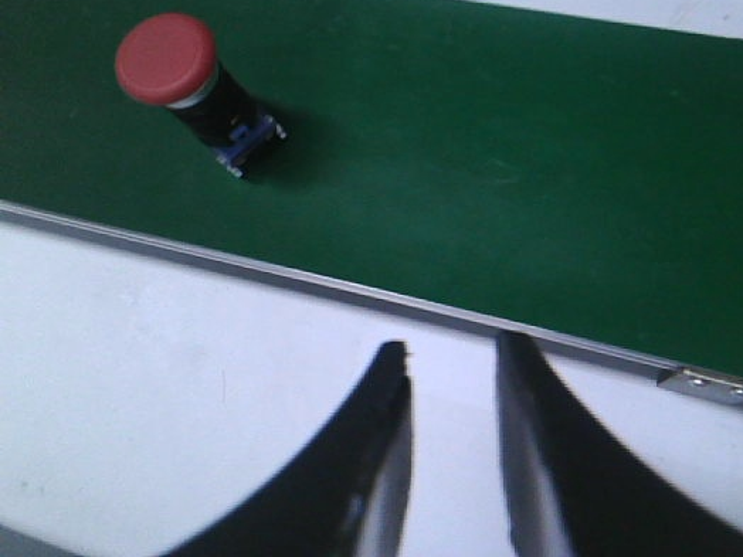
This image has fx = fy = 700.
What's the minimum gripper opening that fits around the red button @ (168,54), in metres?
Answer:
approx. 0.034 metres
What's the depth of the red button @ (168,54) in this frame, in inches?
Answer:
approx. 9.4 inches
